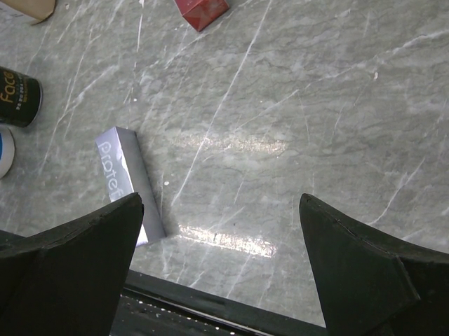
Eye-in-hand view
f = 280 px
A vertical line sweeps across the photo from right to left. Which does it reach last, the grey bar or the red packet at (200,13)?
Answer:
the grey bar
Which way, right or left, should the view swing so the shot moves off the red packet at (200,13) and onto the grey bar?
Answer:
left
In OpenGL-style texture coordinates with v = 0 at the bottom of the image, which has the smaller v, the grey bar or the red packet at (200,13)?
Answer:
the grey bar
Ranking the objects by how close they appear to the image's bottom edge, closest first, does the grey bar rank above the red packet at (200,13)?
Answer:
yes
